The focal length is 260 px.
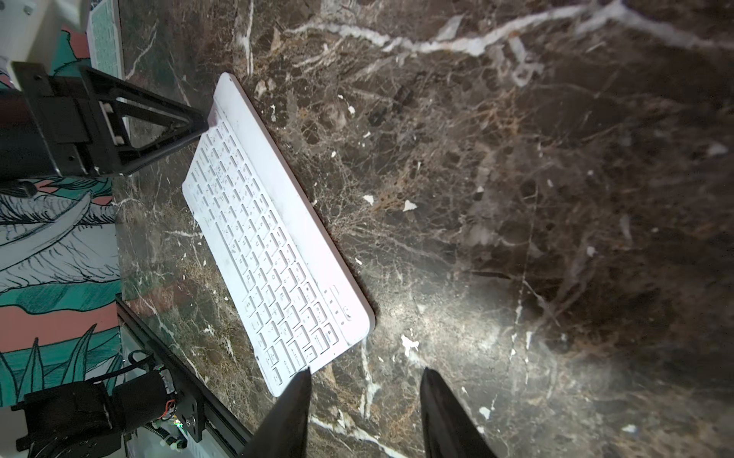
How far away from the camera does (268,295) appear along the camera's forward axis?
0.759 ft

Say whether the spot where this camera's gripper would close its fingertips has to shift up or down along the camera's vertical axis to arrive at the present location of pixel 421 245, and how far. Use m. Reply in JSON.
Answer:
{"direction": "up", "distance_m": 0.045}

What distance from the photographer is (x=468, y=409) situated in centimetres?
14.1

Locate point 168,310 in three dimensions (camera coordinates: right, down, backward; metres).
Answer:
(-0.297, 0.107, -0.391)

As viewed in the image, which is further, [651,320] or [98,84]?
[98,84]

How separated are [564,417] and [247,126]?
0.275m

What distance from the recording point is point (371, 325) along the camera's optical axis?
0.169 metres

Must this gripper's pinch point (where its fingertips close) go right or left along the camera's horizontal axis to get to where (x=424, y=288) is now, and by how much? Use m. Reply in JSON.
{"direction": "right", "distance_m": 0.035}

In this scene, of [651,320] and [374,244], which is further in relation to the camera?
[374,244]

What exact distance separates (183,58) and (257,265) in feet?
0.762

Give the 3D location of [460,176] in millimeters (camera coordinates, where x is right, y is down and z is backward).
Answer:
(49, -28, -130)

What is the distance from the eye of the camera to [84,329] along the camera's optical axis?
1.755 feet

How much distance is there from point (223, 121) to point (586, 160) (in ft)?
0.889

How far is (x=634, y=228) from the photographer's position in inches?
3.82

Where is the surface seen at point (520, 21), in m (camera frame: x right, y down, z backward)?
(0.067, -0.085, -0.110)

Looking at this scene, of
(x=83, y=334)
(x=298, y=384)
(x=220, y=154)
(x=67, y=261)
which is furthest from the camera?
(x=83, y=334)

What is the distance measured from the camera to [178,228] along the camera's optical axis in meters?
0.335

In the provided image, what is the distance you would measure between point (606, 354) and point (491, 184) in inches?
3.17

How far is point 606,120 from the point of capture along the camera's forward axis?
0.322ft

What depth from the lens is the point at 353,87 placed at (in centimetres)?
16.1

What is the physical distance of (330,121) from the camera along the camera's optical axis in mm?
174

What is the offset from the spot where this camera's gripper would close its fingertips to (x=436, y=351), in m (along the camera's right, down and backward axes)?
(0.041, 0.011, -0.052)

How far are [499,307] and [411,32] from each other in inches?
5.53

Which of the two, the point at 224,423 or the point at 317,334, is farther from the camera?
the point at 224,423

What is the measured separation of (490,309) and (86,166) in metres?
0.272

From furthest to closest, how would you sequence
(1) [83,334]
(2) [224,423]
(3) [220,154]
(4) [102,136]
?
(1) [83,334], (2) [224,423], (3) [220,154], (4) [102,136]

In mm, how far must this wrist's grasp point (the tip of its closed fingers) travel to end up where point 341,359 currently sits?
104
